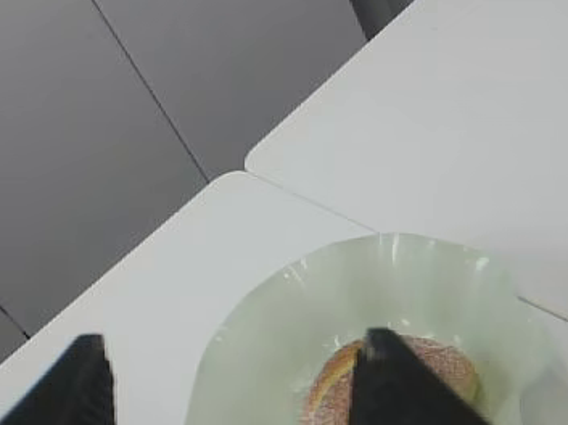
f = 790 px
Distance of the plate at (x=266, y=396) from the gripper fingertips in meters? Roughly is fine. Number only.
=> 0.43
